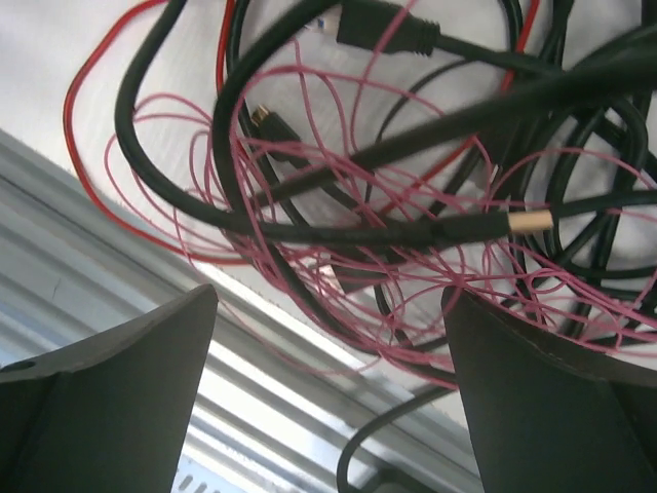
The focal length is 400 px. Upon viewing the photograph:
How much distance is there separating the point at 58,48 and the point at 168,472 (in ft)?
0.638

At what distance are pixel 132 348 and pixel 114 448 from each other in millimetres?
20

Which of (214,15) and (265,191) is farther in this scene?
(214,15)

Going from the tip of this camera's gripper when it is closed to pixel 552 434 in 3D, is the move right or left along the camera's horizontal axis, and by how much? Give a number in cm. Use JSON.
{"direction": "right", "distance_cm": 4.4}

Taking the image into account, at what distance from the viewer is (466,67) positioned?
172 mm

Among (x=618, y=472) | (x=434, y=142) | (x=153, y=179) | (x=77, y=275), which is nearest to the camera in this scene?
(x=618, y=472)

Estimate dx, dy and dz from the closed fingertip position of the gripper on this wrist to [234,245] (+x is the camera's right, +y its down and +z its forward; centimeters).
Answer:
(-4.5, -2.0, 4.4)

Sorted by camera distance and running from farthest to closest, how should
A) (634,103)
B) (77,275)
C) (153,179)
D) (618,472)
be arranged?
1. (77,275)
2. (634,103)
3. (153,179)
4. (618,472)

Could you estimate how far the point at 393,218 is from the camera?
19.3 cm

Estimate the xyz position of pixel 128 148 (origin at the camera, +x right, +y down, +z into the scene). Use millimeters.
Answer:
(-58, -30, 115)

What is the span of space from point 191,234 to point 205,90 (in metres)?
0.072

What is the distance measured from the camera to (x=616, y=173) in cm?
17.7

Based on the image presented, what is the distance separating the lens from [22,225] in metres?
0.221

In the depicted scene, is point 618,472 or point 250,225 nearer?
point 618,472

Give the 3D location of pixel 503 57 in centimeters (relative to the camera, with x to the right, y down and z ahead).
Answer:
(6.9, -7.7, 15.7)

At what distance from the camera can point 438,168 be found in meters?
0.184

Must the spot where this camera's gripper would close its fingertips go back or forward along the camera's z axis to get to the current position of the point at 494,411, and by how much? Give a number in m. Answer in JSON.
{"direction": "back", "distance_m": 0.046}

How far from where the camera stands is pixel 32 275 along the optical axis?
0.752ft

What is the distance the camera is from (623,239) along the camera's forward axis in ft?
0.620

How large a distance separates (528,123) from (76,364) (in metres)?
0.174

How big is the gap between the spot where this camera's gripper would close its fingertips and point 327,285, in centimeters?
5.1

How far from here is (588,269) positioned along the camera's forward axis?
0.618ft

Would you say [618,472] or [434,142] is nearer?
[618,472]

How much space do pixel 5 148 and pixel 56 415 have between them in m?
0.208

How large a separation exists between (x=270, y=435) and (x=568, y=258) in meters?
0.196

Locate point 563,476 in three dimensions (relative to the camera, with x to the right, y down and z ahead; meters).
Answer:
(0.044, 0.042, 0.075)

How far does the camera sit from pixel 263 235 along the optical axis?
0.109 m
